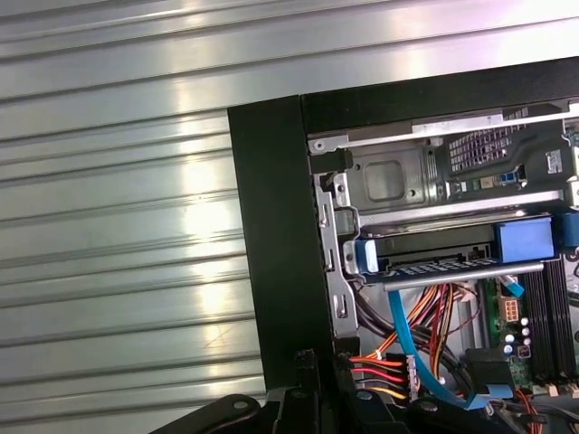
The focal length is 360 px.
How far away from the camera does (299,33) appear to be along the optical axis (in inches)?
13.52

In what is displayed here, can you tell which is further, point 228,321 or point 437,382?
point 228,321

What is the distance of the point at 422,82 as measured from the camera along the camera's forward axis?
168 millimetres

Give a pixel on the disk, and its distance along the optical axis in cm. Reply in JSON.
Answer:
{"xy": [434, 249], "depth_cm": 19.2}

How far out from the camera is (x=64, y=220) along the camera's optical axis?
354 mm

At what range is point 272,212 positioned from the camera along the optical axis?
0.567ft

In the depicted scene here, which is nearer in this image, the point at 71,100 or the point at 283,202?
the point at 283,202

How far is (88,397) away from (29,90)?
312mm

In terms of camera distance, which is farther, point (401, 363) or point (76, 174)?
point (76, 174)

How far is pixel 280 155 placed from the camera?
0.17 m

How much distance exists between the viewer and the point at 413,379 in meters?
0.18

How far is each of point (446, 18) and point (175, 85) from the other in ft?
0.89

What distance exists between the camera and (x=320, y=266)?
6.80 inches

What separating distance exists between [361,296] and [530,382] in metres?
0.20

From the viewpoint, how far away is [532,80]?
0.548ft

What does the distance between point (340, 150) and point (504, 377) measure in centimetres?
11.7

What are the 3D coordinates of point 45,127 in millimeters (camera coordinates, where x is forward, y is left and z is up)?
(352, 242, 93)

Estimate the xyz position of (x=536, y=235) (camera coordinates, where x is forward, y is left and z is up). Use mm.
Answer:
(185, -130, -7)
